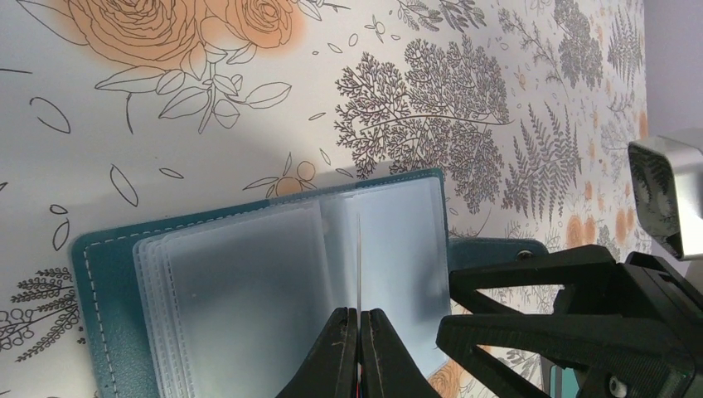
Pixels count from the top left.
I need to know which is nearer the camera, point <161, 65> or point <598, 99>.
Point <161, 65> is closer to the camera.

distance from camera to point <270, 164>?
It's 0.135 meters away.

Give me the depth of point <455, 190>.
About 0.210 meters from the camera.

